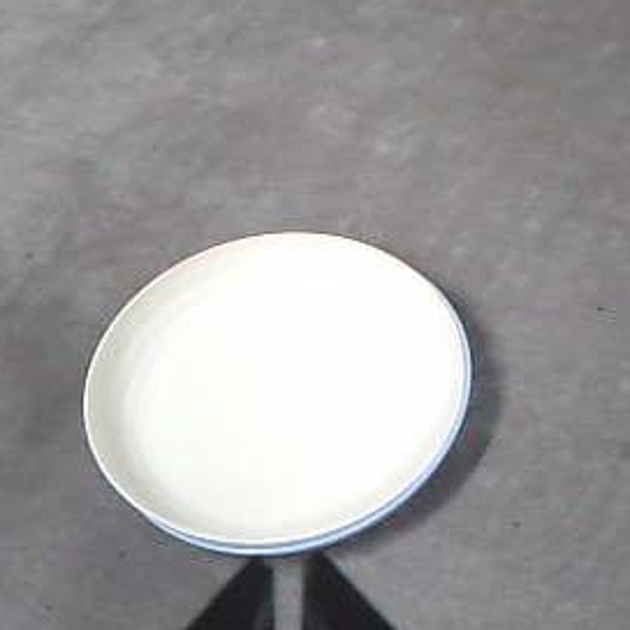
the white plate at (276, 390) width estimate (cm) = 21.0
